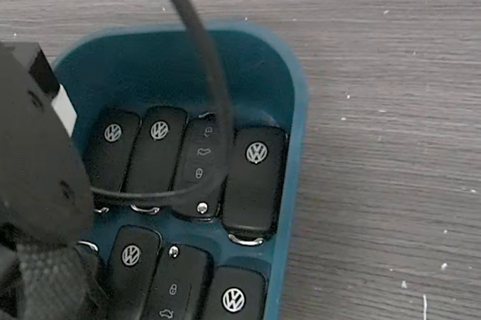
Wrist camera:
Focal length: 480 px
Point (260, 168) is 0.026 m above the table.
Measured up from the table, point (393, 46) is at 0.000 m.
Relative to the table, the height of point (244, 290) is 0.027 m.
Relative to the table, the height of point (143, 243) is 0.026 m.
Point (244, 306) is 0.028 m above the table.
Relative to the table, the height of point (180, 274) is 0.025 m.
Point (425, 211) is 0.000 m above the table.
